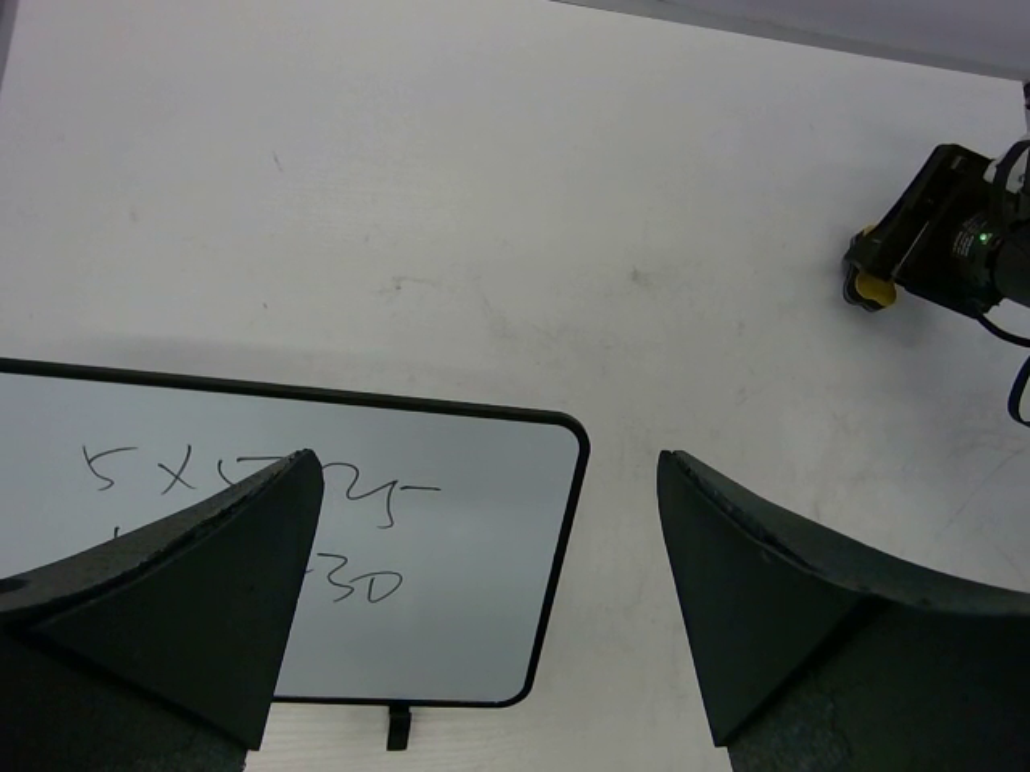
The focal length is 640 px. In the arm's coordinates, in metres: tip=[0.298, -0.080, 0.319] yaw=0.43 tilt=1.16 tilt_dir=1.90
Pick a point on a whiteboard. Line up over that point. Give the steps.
Whiteboard: pixel (448, 505)
Going straight down, the gripper lands at: (429, 519)
Error right in the picture ≈ 0.010 m
Error up in the picture ≈ 0.007 m
Picture right, in the arm's axes = (cos(yaw), sin(yaw)) = (cos(0.43), sin(0.43)) = (0.909, 0.417)
Picture up, in the arm's axes = (-sin(yaw), cos(yaw)) = (-0.417, 0.909)
Move = error right × picture right + error up × picture up = 0.010 × (0.909, 0.417) + 0.007 × (-0.417, 0.909) = (0.006, 0.011) m
Target = tip + move = (0.298, -0.080) + (0.006, 0.011) = (0.304, -0.069) m
Length of the move = √(0.006² + 0.011²) = 0.013 m
Lined up to begin with (within 0.02 m)? 0.013 < 0.02, so yes
